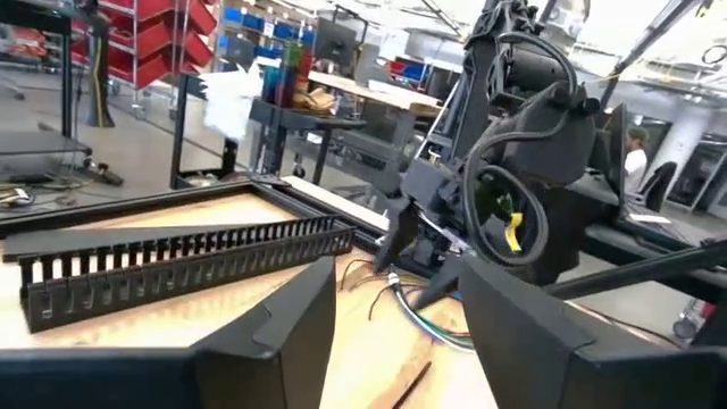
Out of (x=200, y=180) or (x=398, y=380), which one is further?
(x=200, y=180)

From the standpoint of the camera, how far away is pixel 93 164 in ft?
8.562

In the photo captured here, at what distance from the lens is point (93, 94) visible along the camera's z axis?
10.624ft

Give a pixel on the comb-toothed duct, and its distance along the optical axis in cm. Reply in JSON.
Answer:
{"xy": [182, 267], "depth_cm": 38.9}

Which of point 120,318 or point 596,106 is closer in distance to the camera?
point 596,106

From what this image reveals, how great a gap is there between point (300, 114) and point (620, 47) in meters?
3.818

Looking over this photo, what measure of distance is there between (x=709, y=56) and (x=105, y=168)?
5.635m

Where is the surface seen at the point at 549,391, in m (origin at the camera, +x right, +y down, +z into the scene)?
(0.032, 0.032, 0.064)

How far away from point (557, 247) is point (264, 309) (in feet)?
3.116

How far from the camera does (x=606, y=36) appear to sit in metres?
3.816

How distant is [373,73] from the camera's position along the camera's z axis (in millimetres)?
2452

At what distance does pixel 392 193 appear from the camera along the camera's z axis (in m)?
0.402

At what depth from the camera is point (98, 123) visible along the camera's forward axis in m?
3.346

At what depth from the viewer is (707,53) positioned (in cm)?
377.7

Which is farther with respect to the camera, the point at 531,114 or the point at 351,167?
the point at 351,167

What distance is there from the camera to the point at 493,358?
84mm

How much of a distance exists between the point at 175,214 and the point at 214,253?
0.201 m

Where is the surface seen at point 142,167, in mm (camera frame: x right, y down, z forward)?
(-1711, -307, 2788)
